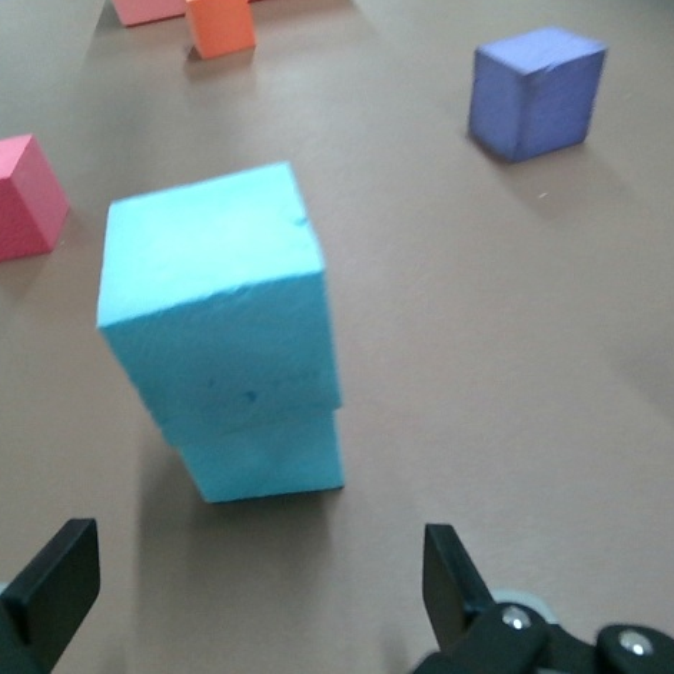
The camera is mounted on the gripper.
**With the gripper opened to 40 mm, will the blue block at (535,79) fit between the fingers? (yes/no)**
No

